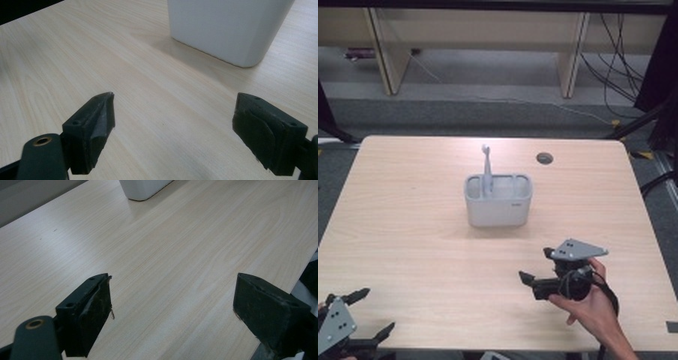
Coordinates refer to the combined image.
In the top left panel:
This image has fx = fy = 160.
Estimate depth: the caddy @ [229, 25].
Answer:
7.4 inches
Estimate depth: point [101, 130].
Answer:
3.1 inches
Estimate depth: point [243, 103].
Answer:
3.5 inches
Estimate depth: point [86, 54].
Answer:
10.7 inches
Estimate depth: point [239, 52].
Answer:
7.9 inches
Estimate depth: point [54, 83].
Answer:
9.3 inches
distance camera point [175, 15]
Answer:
9.2 inches
